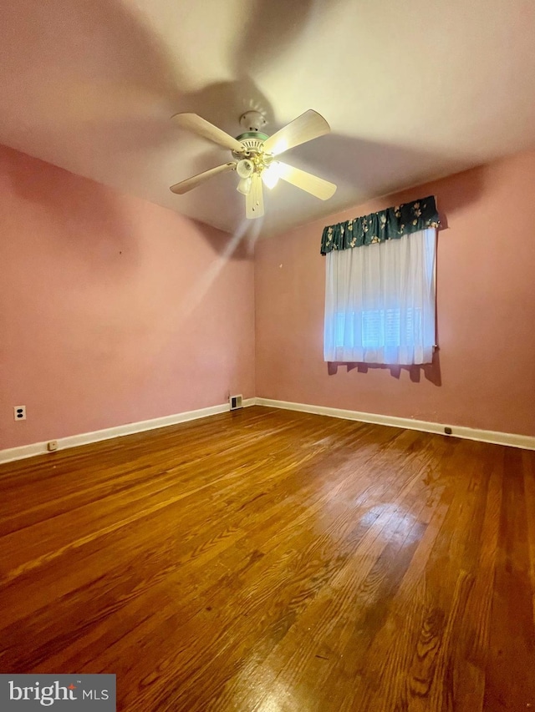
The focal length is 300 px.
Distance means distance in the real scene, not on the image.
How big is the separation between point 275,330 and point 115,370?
1.98m

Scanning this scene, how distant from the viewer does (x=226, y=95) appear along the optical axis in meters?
1.71

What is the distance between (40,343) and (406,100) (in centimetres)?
304

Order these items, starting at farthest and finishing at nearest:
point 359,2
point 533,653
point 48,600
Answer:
point 359,2 → point 48,600 → point 533,653

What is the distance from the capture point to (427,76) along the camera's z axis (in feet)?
5.31

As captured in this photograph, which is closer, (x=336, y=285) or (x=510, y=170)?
(x=510, y=170)

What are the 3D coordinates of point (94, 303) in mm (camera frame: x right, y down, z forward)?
(-1545, -469, 2656)

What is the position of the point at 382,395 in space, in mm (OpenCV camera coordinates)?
(1194, 408, 3098)

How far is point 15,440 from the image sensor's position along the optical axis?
2.23 m

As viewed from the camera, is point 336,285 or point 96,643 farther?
point 336,285

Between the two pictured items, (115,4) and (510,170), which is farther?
(510,170)

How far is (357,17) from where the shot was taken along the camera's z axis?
133cm

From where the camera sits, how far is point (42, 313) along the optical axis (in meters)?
2.36

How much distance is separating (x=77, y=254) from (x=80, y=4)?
164 centimetres

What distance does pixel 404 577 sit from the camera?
1.07m

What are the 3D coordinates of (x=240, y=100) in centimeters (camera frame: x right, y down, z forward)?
(-16, -150, 175)

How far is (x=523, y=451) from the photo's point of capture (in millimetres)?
2303

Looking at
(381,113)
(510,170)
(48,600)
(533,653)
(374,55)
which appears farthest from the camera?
(510,170)

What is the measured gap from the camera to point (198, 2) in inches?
49.8

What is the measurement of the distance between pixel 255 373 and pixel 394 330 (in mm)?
1970

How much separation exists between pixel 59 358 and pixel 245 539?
215 centimetres

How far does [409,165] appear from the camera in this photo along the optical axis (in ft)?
8.04

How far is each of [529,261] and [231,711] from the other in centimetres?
309
